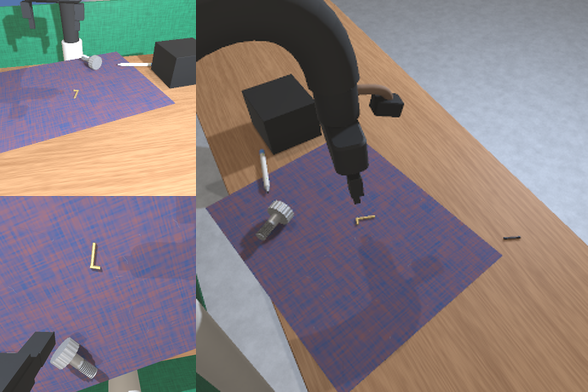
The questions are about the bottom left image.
Horizontal alignment with the hex key requires moving which way, left or right?
A: left
B: right

A

Which way must you shift to be aligned with the bolt: left or right?
A: left
B: right

A

What's the remaining forward stroke to the bolt?
A: 25.6 cm
B: 3.5 cm
C: 6.7 cm
D: 13.1 cm

D

